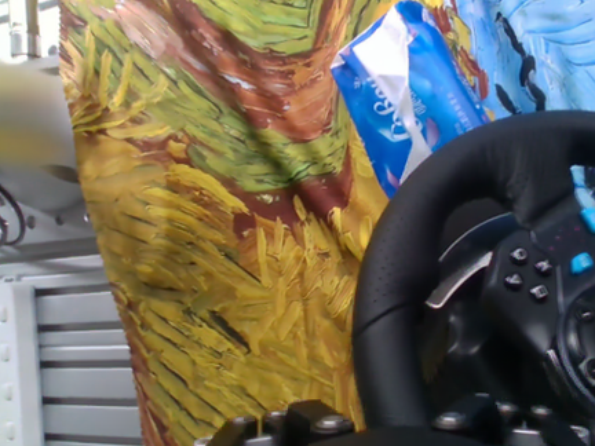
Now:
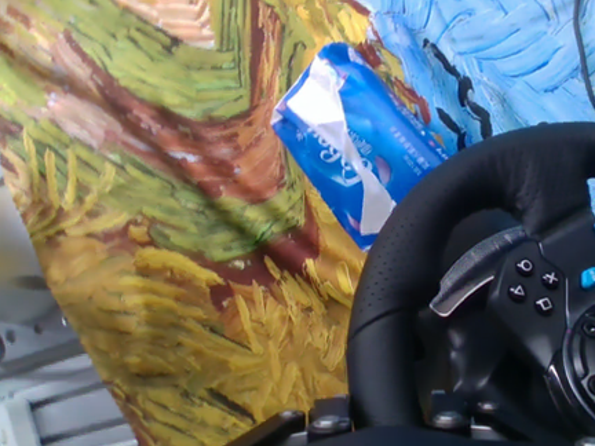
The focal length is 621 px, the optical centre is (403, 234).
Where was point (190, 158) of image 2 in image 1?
[244, 85]
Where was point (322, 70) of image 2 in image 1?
[395, 23]
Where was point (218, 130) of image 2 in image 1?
[276, 64]
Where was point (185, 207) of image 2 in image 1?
[227, 133]
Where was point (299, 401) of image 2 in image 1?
[296, 340]
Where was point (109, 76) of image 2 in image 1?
out of view
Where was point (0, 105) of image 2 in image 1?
out of view
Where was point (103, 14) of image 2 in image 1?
out of view
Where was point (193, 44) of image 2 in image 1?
out of view
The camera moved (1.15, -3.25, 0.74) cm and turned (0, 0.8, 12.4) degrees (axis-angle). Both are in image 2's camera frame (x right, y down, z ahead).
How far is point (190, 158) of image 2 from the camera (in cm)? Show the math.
In image 1: (244, 85)
Lens distortion: small
Corrected for the turn = (244, 85) rotated by (0, -0.8, -12.4) degrees = (206, 123)
Disparity in y = 123 - 158 = -35 px
Pixels from centre = 123 - 234 = -111 px
Depth = (focal length · move down - pixels from centre · move ahead) / disparity = (621 · (-3.25) - (-111) · 0.74) / (-35) = (-2018.25 - (-82.14)) / (-35) = -1936.11 / (-35) = 55.3 cm
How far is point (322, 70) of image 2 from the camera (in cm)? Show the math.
In image 1: (395, 23)
Lens distortion: small
Corrected for the turn = (395, 23) rotated by (0, -0.8, -12.4) degrees = (341, 30)
Disparity in y = 30 - 70 = -40 px
Pixels from centre = 30 - 234 = -204 px
Depth = (focal length · move down - pixels from centre · move ahead) / disparity = (621 · (-3.25) - (-204) · 0.74) / (-40) = (-2018.25 - (-150.96)) / (-40) = -1867.29 / (-40) = 46.7 cm
